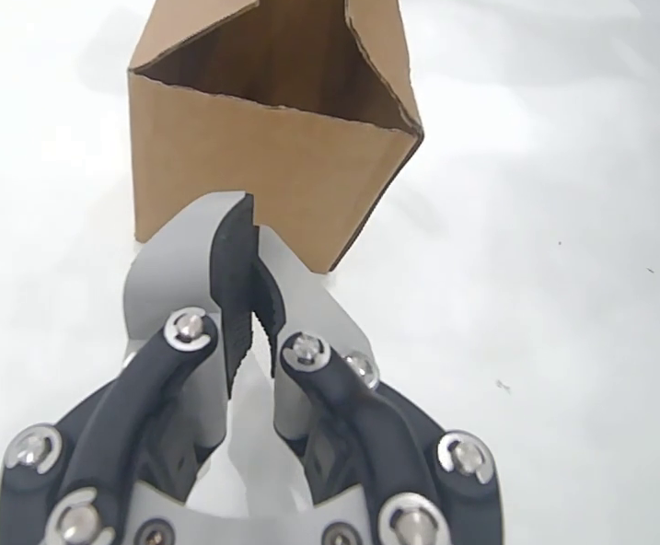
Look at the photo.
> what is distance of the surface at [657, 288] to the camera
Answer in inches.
9.9 inches
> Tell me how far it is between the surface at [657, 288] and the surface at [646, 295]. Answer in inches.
0.5 inches
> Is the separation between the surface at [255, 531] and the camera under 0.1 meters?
Yes
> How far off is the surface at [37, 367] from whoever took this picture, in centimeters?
13.6 centimeters
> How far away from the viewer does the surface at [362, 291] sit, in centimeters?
19.4 centimeters
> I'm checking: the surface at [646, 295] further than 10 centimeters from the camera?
Yes
